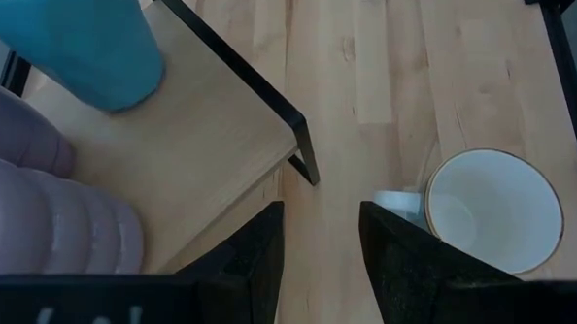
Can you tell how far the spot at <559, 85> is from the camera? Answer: ~366 millimeters
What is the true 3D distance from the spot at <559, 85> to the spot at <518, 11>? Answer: ~116 millimeters
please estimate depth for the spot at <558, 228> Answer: ~213 millimeters
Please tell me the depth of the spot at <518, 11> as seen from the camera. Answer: ~403 millimeters
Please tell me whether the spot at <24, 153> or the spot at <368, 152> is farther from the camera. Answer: the spot at <368, 152>
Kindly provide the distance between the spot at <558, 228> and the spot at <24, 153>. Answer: ~355 millimeters
